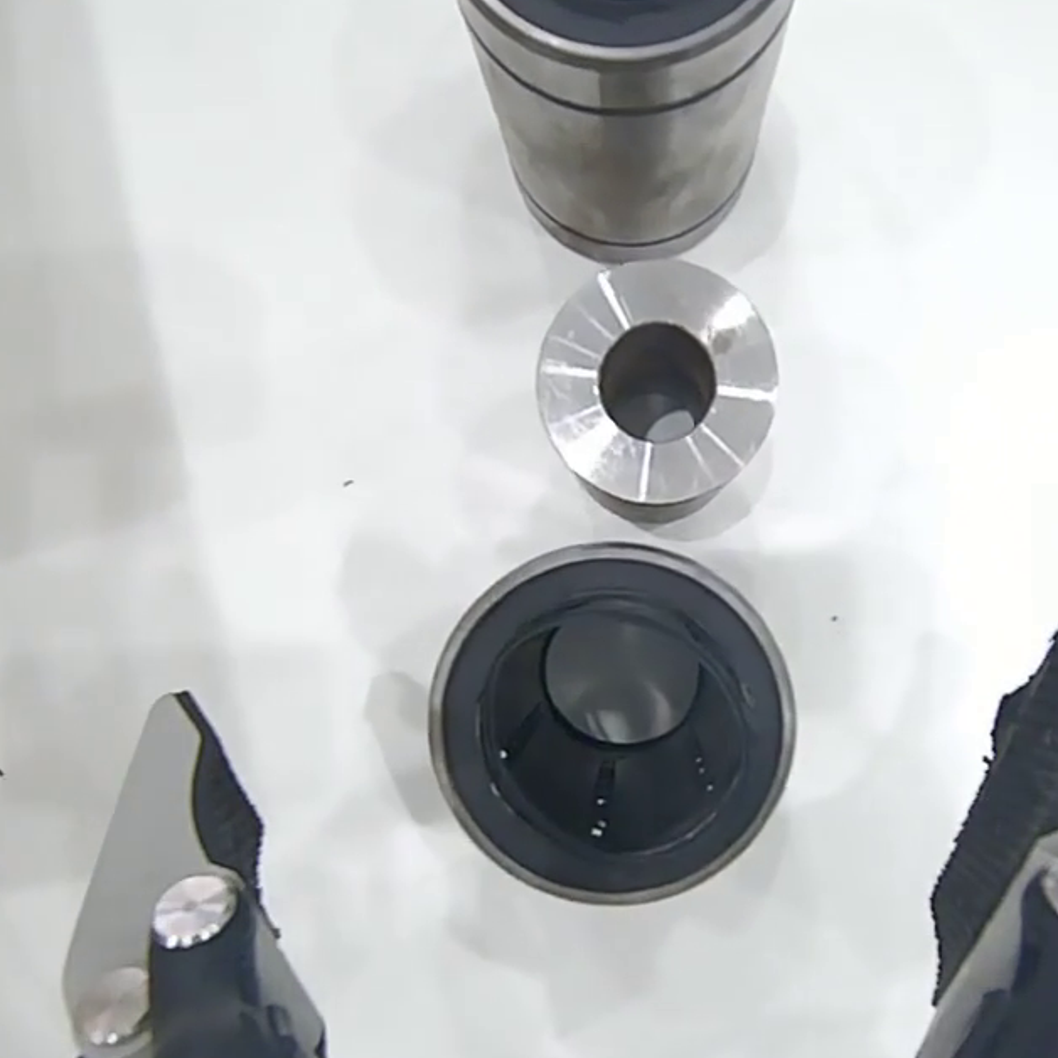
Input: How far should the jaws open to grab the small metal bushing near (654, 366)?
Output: 3.7 cm
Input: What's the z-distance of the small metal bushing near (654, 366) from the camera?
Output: Somewhere near 12.8 cm.
